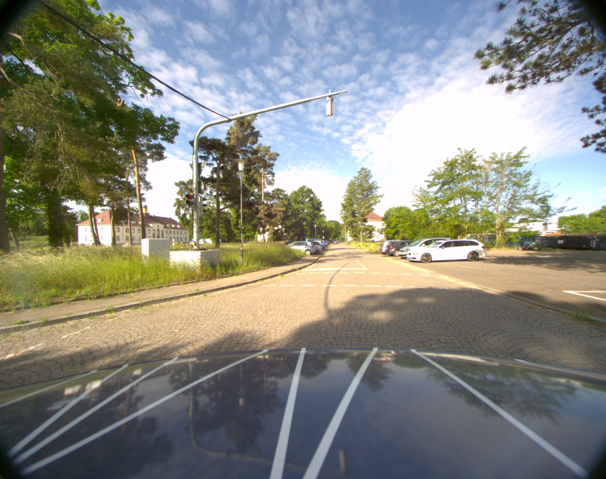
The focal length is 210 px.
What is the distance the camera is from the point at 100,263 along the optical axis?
275 inches

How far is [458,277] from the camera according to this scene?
9055 millimetres

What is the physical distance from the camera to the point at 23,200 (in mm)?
13055

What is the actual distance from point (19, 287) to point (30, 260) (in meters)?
2.92

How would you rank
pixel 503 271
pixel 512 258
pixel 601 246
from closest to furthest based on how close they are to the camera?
pixel 503 271 < pixel 512 258 < pixel 601 246

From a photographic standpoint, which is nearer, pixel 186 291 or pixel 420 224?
pixel 186 291

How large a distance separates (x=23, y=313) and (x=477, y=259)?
757 inches

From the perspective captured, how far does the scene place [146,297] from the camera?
6432mm

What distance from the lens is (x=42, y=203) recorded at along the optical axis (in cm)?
1252

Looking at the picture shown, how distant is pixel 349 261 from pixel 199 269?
1092cm

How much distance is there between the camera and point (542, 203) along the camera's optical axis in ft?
63.9

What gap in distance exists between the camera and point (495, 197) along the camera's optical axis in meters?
21.1

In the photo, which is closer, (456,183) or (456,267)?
(456,267)

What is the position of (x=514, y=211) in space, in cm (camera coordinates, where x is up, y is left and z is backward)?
(320, -2247, -2271)

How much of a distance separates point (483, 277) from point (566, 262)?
747cm

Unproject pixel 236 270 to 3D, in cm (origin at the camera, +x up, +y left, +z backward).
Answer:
(-131, 312, -981)

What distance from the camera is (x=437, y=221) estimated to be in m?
22.0

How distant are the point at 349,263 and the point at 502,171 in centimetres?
1870

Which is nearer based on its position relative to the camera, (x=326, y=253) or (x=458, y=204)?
(x=458, y=204)

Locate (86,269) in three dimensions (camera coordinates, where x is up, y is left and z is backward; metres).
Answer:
(-0.87, 6.84, -6.70)

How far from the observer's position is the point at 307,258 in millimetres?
18756

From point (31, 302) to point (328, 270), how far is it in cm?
1008

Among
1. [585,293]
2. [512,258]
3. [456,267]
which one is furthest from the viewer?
[512,258]
